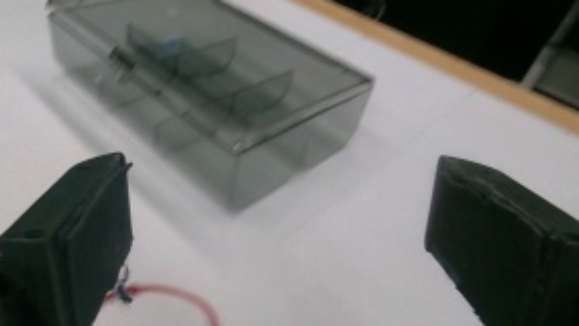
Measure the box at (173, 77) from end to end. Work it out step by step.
Real span ≈ 20.1 cm
Endpoints: (49, 13), (326, 156)
Apparent span = sqrt((326 - 49)^2 + (156 - 13)^2) = 312 px
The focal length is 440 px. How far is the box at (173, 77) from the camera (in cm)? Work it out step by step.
Depth = focal length * real span / apparent span = 440 * 20.1 / 312 = 28.3 cm
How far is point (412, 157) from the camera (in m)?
0.304
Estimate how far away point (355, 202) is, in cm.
26.1
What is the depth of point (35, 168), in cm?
24.5
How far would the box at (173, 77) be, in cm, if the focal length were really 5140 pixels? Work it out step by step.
Depth = focal length * real span / apparent span = 5140 * 20.1 / 312 = 331.1 cm
